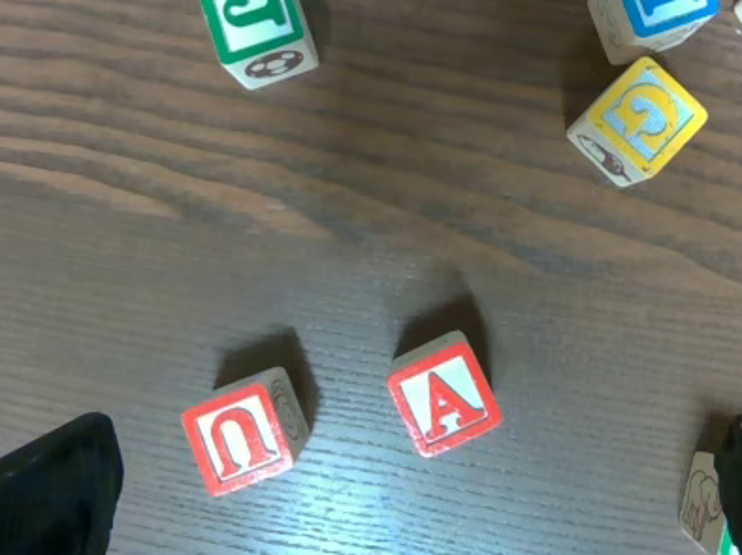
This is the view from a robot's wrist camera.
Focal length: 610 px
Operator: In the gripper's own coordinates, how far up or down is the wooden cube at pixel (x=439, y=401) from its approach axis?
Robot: Down 6 cm
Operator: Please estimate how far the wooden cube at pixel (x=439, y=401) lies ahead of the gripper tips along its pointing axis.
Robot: 8 cm
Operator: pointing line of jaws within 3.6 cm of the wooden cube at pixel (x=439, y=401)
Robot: No
